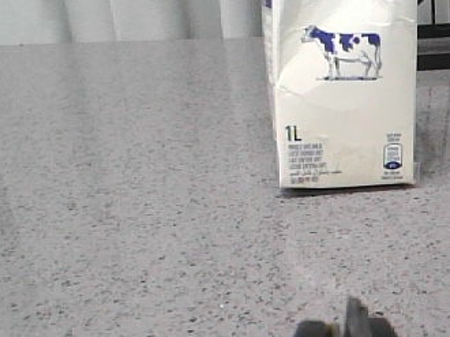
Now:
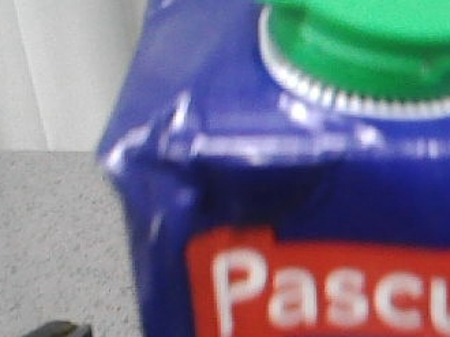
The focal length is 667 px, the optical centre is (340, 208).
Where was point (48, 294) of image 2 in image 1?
[142, 88]
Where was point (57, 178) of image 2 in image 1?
[129, 51]
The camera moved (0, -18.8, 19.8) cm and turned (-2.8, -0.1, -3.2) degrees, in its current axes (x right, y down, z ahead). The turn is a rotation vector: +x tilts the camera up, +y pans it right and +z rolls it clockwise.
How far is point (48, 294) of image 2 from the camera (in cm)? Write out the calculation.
Same point in image 1: (142, 88)
Lens distortion: small
Without the rotation = (142, 88) rotated by (2.8, 0.1, 3.2) degrees = (149, 43)
Shift in y = 43 − 294 = -251 px
Pixels from centre = 43 − 208 = -165 px
Depth = (focal length × move down − pixels from centre × move ahead) ÷ shift = (667 × (-18.8) − (-165) × 19.8) ÷ (-251) = (-12539.6 − (-3267)) ÷ (-251) = -9272.6 ÷ (-251) = 36.9 cm
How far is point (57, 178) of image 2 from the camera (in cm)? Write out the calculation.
Same point in image 1: (129, 51)
Lens distortion: small
Without the rotation = (129, 51) rotated by (2.8, 0.1, 3.2) degrees = (138, 5)
Shift in y = 5 − 178 = -173 px
Pixels from centre = 5 − 208 = -203 px
Depth = (focal length × move down − pixels from centre × move ahead) ÷ shift = (667 × (-18.8) − (-203) × 19.8) ÷ (-173) = (-12539.6 − (-4019.4)) ÷ (-173) = -8520.2 ÷ (-173) = 49.2 cm
